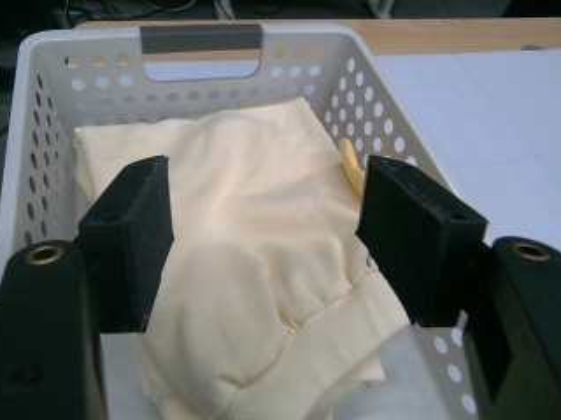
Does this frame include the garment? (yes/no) yes
